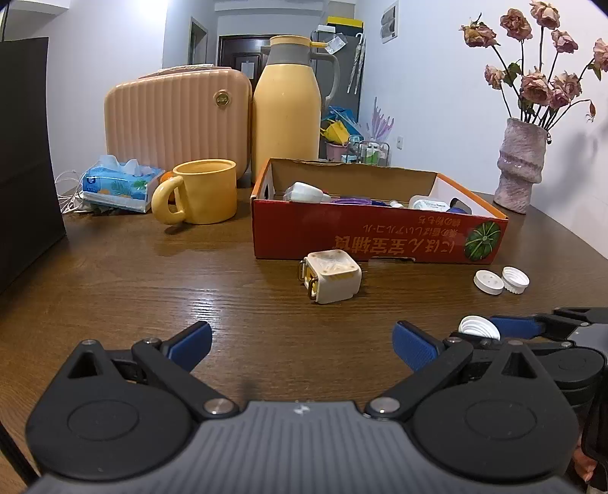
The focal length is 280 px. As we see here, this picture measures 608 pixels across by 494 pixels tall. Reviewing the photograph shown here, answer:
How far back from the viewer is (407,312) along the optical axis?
253mm

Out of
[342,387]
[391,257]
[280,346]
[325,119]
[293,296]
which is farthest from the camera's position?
[325,119]

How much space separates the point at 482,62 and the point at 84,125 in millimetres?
3386

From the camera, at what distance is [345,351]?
8.33 inches

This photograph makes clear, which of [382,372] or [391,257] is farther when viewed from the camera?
[391,257]

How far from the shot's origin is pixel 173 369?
7.4 cm

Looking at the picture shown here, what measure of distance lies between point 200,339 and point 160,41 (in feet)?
9.73

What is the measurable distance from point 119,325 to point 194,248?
14.7cm

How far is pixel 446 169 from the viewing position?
4.269ft

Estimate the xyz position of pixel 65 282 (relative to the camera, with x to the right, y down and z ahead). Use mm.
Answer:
(-281, 34, 248)

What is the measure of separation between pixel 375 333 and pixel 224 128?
44.3 cm

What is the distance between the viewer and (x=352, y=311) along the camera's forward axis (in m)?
0.25

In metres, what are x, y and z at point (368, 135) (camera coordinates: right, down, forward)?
(0.627, -1.131, 2.510)

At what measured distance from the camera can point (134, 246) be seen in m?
0.33

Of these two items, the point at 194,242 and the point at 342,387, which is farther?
the point at 194,242

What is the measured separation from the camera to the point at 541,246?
1.374 feet

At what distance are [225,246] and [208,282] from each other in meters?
0.08

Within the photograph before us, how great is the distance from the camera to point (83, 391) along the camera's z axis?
51 mm

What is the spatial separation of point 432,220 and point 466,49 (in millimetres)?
1300

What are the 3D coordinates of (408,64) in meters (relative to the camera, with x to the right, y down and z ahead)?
(0.731, -1.319, 1.557)

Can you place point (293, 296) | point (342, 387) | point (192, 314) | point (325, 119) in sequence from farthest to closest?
point (325, 119)
point (293, 296)
point (192, 314)
point (342, 387)

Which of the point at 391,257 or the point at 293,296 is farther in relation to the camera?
the point at 391,257

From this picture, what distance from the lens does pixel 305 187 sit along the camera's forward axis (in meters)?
0.23
